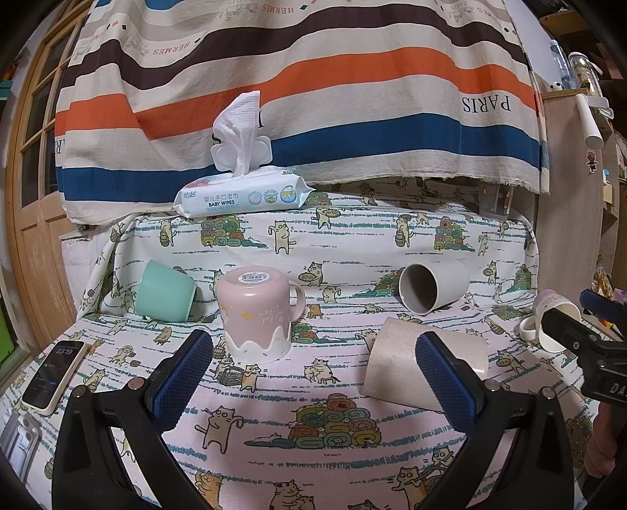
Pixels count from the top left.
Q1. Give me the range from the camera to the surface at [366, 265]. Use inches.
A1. 15.2

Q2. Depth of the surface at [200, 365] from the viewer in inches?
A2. 3.7

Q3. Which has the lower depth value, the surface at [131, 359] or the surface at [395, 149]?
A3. surface at [131, 359]

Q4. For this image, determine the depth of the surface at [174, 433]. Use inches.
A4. 5.6

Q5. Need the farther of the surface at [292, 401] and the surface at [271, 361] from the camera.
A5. surface at [271, 361]

